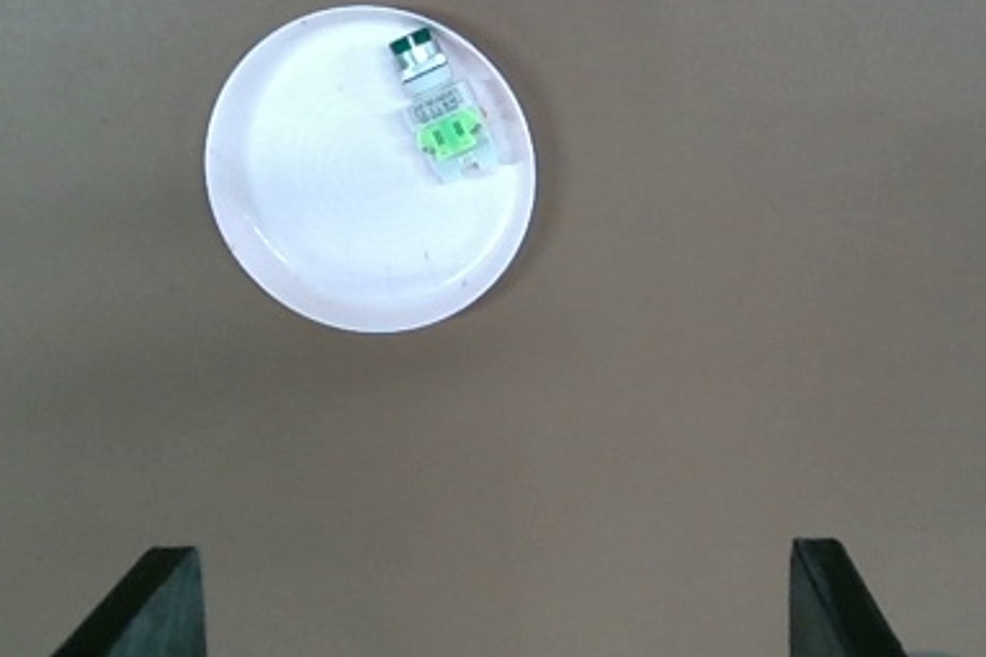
- Would you mind estimating how wide the plate at pixel (333,207) is?
A. 331 millimeters
B. 104 millimeters
C. 185 millimeters
D. 58 millimeters
- C.
- how far away is the plate at pixel (333,207) from the camera in this shot
A. 1178 millimeters
B. 575 millimeters
C. 2412 millimeters
- B.
